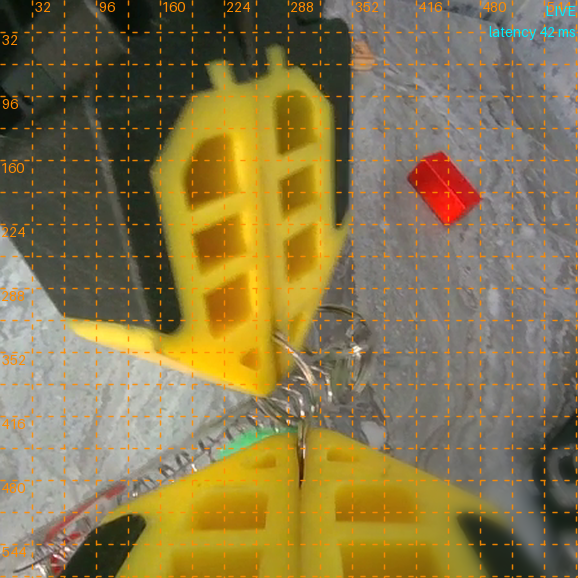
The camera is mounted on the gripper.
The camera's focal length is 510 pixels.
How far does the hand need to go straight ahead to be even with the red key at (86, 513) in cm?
10.4
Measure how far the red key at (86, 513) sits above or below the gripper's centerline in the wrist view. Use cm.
14.4 down
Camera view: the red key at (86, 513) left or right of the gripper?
left
